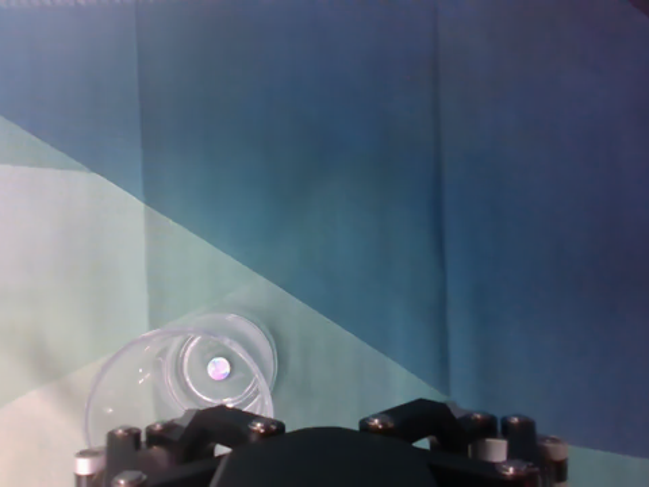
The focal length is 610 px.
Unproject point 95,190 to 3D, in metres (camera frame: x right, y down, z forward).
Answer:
(-0.157, -0.037, 0.421)

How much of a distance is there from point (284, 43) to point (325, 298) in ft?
0.583

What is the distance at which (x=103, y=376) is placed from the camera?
42.0cm

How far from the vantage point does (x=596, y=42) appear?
421 mm

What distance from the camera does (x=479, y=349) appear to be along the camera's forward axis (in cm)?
42.2

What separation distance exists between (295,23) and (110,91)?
13.5 cm

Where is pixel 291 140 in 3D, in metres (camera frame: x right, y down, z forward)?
(-0.023, -0.071, 0.421)

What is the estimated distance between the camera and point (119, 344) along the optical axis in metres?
0.421

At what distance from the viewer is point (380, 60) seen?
0.421 metres

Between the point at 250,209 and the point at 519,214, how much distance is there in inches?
7.33

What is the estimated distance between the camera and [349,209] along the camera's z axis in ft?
1.383

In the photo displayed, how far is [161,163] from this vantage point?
421 millimetres

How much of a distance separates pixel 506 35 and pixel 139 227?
0.936 feet

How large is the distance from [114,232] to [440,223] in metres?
0.224

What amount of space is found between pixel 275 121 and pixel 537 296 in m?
0.218

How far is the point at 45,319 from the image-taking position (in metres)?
0.421

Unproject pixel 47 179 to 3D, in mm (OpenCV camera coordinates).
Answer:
(-188, -44, 421)

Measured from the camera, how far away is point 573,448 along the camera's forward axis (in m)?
0.423
